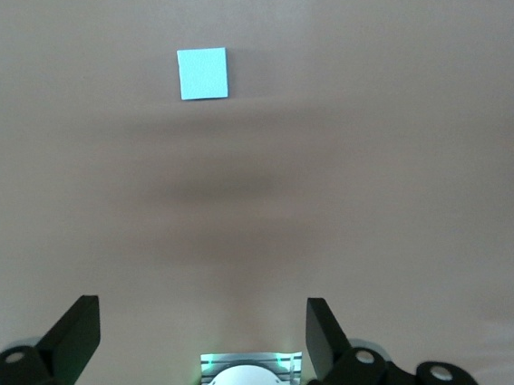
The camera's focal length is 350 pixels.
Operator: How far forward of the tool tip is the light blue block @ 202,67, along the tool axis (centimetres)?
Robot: ~29 centimetres
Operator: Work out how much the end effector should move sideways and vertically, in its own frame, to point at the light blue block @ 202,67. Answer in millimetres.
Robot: left 21 millimetres / up 168 millimetres
